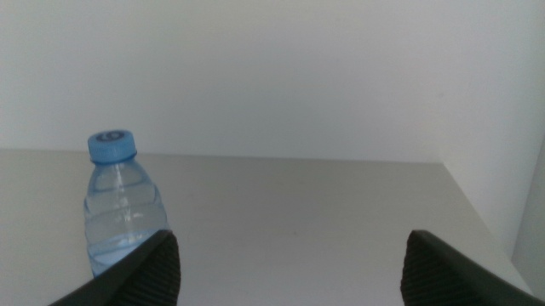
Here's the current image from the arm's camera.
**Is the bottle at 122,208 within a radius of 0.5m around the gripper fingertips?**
Yes.

